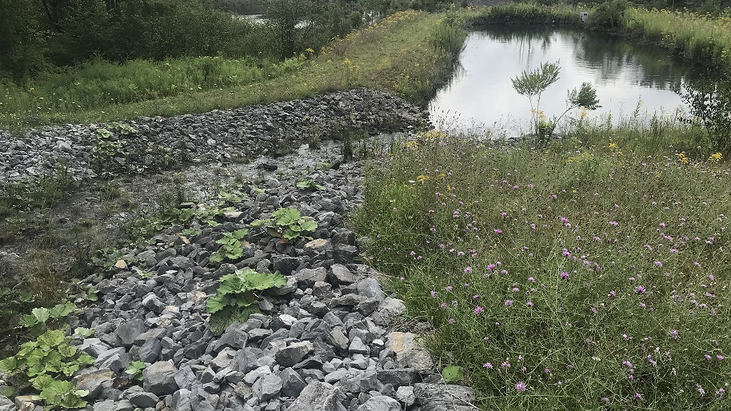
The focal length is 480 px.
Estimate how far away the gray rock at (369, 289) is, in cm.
400.8
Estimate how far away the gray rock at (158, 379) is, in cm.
336.9
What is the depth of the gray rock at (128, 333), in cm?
398.8
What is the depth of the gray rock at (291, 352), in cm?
328.7
